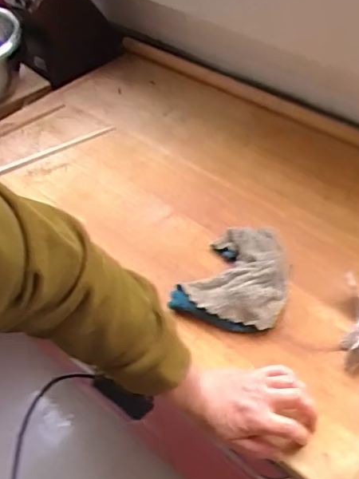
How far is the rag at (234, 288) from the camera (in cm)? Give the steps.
Edges: (170, 292), (287, 291)
True size ≈ 15.7 cm
Size in pixels = √((287 − 170)² + (292 − 291)²) = 117 px
Focal length ≈ 500 px
Distance = focal length × true size ÷ size in pixels = 500 × 15.7 ÷ 117 = 67.1 cm
